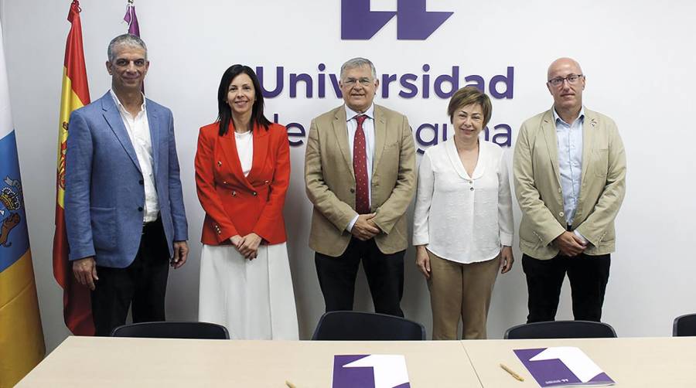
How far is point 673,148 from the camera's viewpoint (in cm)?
379

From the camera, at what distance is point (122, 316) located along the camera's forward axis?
302 centimetres

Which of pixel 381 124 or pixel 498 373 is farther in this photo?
pixel 381 124

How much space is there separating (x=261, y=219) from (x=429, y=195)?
0.94m

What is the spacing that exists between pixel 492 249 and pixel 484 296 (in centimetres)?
27

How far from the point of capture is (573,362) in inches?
75.0

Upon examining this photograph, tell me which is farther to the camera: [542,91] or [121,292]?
[542,91]

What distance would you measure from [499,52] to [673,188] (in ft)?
4.75

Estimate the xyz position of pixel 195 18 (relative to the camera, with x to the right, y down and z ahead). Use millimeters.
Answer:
(-968, -1115, 3725)

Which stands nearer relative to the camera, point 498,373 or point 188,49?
point 498,373

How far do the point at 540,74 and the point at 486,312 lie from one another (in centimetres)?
156

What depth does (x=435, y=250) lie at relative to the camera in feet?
10.7

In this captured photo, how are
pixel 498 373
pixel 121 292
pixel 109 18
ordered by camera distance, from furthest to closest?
pixel 109 18
pixel 121 292
pixel 498 373

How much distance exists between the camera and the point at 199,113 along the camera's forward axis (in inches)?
149

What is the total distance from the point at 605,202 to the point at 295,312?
180 centimetres

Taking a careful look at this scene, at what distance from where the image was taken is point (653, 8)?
12.2ft

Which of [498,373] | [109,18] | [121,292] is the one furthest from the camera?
[109,18]

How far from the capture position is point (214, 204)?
317cm

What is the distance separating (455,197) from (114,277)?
1.81 m

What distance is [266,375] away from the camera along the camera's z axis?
181 centimetres

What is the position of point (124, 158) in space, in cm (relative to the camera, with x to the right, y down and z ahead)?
(-110, -18, 288)

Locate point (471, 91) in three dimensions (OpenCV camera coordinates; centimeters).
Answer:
(67, -55, 317)

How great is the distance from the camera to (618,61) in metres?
3.74
